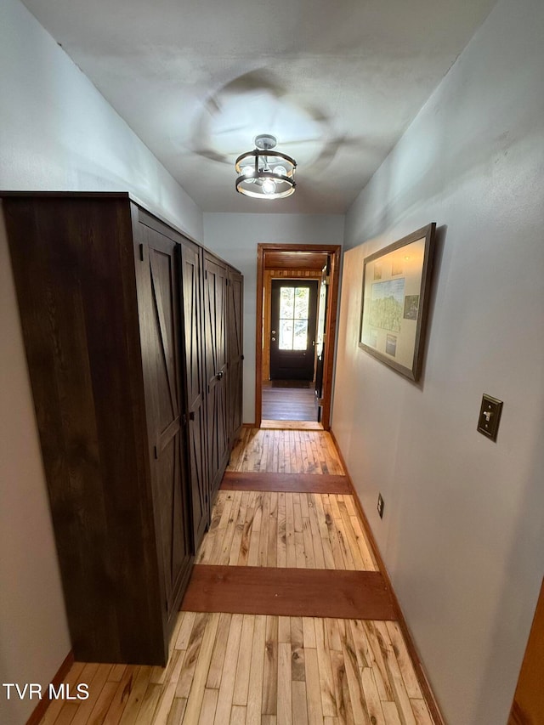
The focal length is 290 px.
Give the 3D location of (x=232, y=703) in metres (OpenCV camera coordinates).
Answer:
(-0.16, 1.35, 1.14)

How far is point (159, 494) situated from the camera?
1.18 meters

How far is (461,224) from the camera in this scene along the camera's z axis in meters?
1.07

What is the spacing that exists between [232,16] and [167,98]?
0.57 metres

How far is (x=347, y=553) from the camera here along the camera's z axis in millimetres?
1852

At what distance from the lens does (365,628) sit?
56.2 inches

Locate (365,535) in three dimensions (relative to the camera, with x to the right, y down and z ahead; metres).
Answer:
(0.65, 1.20, 2.00)

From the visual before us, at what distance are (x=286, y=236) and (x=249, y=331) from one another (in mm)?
1169

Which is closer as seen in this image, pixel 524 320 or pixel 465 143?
pixel 524 320

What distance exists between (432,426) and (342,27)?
1.57 metres

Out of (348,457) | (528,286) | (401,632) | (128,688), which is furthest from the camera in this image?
(348,457)

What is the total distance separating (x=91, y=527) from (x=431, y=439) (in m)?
1.44

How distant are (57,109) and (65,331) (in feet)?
2.96

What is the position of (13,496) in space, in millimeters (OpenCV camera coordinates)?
(-862, 447, 960)

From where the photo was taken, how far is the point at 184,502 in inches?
60.1

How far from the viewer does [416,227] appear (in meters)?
1.44

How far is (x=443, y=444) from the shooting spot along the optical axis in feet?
3.77

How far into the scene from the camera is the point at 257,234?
10.8 ft

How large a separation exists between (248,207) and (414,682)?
364 cm

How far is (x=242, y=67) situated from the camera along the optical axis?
4.08 feet

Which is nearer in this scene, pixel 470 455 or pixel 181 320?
pixel 470 455

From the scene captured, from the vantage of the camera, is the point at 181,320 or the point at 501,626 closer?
the point at 501,626

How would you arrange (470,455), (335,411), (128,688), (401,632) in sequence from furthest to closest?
(335,411)
(401,632)
(128,688)
(470,455)
